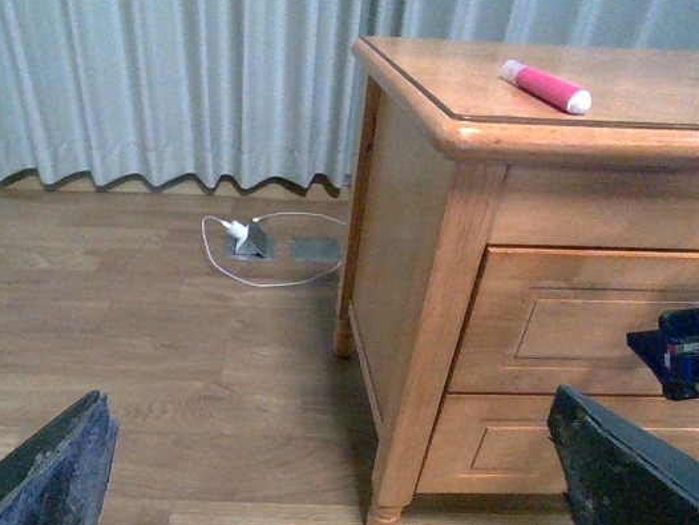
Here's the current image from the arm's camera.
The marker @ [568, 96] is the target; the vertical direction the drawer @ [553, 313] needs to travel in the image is up.
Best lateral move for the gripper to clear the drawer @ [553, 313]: left.
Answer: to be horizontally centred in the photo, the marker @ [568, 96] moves left.
